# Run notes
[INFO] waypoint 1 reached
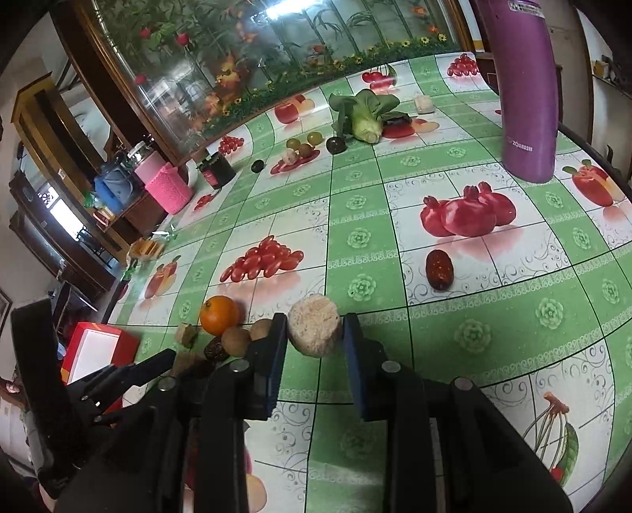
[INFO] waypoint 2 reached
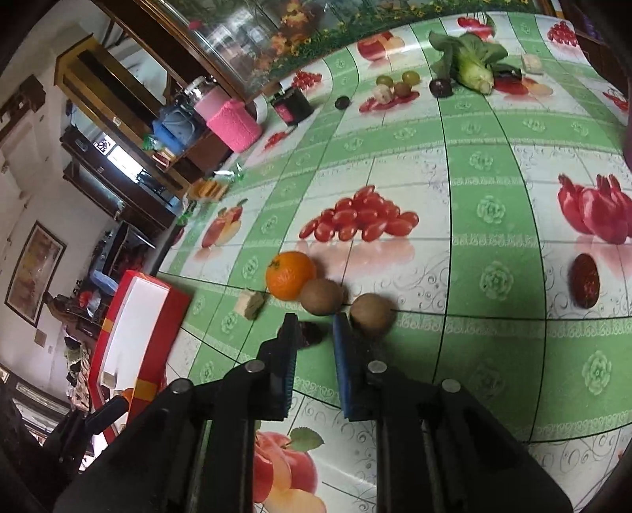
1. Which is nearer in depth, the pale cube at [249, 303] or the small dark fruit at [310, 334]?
Pretty sure it's the small dark fruit.
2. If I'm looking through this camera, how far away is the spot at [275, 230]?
Around 22.8 centimeters.
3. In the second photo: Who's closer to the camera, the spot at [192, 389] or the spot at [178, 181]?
Pretty sure it's the spot at [192, 389].
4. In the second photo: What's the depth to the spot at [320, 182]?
About 23.0 centimeters from the camera.
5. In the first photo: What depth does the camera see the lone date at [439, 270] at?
Around 13.4 centimeters.
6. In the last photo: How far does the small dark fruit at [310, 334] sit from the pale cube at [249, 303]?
Around 5.6 centimeters.
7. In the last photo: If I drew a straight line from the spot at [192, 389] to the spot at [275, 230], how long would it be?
About 17.9 centimeters, straight-line.
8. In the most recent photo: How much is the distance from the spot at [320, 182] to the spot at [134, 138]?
Close to 220.5 centimeters.
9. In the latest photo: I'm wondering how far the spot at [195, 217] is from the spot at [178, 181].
About 196.1 centimeters, straight-line.
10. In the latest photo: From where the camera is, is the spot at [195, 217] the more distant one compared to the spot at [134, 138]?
no
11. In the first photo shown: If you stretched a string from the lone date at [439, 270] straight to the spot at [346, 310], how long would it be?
I get 6.8 centimeters.
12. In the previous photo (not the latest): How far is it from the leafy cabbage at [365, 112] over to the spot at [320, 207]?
Roughly 17.6 centimeters in a straight line.
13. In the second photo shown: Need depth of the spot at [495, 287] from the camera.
It's about 10.0 centimeters away.
